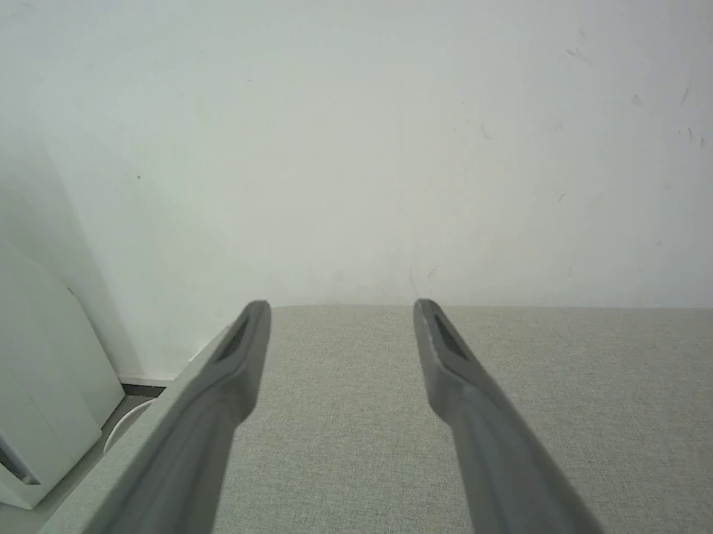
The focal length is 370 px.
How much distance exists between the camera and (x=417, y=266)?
0.661m

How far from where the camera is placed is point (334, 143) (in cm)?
59.4

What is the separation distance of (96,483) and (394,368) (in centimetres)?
28.6

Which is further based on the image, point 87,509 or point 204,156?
point 204,156

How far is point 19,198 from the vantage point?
0.766 meters

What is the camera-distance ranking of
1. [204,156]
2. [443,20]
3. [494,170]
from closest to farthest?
[443,20] < [494,170] < [204,156]

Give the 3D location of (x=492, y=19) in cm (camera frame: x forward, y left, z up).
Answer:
(47.5, -18.5, 33.7)

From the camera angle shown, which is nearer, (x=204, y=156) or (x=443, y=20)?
(x=443, y=20)

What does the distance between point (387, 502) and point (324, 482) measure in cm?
5.2

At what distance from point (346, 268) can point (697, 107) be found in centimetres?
57.8

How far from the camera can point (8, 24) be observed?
0.600 meters

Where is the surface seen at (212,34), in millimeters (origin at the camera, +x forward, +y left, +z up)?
(552, 228, 368)

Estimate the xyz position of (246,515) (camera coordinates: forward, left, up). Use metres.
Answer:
(0.275, 0.083, -0.188)

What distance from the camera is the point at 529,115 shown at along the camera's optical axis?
517mm

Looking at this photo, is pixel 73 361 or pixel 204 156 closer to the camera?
pixel 204 156

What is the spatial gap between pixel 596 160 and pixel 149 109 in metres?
0.737

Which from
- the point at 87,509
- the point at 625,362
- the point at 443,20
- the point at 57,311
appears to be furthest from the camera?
the point at 57,311

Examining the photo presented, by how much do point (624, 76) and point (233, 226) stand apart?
0.669 meters

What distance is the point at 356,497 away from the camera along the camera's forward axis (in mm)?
270

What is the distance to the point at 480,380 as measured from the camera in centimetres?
7.8

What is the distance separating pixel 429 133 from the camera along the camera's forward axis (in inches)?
21.93

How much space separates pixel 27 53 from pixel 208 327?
629mm

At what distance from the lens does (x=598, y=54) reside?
46.7 centimetres
